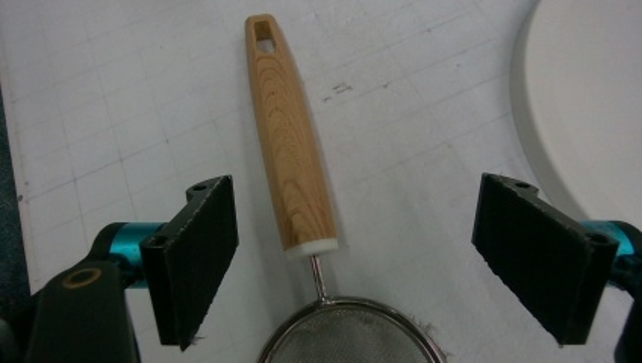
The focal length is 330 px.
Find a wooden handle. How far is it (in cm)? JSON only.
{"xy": [286, 136], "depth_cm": 13.3}
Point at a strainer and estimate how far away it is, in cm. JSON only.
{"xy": [345, 328], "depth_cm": 12.5}
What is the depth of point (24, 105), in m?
0.169
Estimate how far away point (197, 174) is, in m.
0.151
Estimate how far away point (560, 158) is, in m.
0.132
